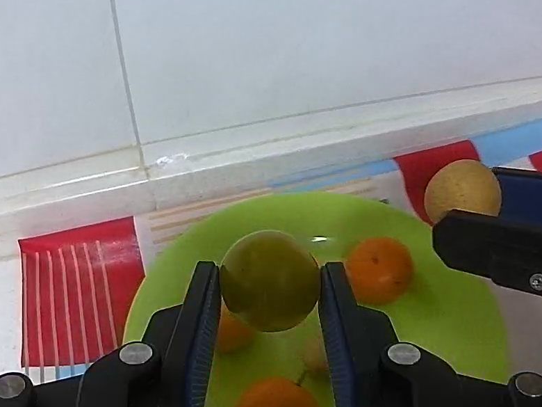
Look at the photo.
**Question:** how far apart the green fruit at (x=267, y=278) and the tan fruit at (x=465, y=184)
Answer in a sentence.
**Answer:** That's roughly 6.5 cm.

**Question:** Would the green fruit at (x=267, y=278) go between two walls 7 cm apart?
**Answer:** yes

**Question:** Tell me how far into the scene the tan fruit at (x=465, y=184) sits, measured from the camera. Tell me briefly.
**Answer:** 11.9 cm or so.

